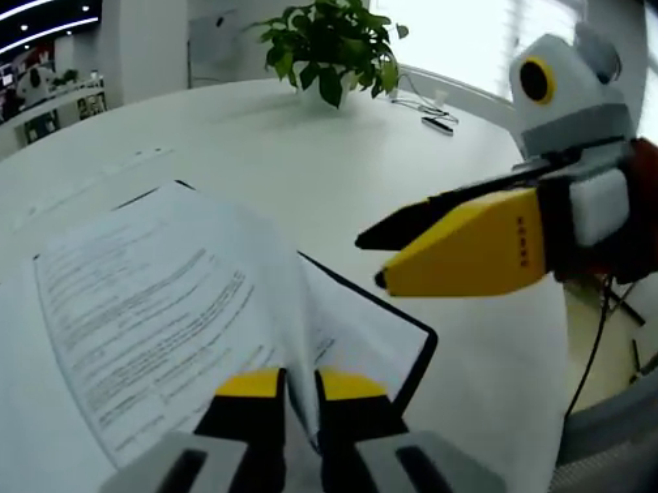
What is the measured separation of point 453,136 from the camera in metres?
0.700

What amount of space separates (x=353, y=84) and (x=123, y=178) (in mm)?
666

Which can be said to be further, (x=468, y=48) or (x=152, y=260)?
(x=468, y=48)

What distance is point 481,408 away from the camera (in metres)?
0.139

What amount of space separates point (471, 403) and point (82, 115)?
5.289m

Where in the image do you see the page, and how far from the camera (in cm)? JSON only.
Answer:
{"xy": [166, 308], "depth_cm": 15.2}

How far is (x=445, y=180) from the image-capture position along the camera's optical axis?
1.336 feet

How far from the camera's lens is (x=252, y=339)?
0.149m

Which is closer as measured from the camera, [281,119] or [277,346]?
[277,346]

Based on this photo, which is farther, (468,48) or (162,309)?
(468,48)

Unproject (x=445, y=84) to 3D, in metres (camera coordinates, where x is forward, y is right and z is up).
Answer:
(1.715, 0.933, 1.230)

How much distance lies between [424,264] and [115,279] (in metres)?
0.205

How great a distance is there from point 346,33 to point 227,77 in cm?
268.6

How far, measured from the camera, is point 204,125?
1.537 ft

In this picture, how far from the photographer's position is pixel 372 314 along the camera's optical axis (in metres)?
0.175

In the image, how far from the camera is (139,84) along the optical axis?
1756 mm

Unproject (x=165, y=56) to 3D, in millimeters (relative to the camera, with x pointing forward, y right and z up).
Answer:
(1828, -1520, 1850)

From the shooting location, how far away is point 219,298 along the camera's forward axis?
0.168 meters
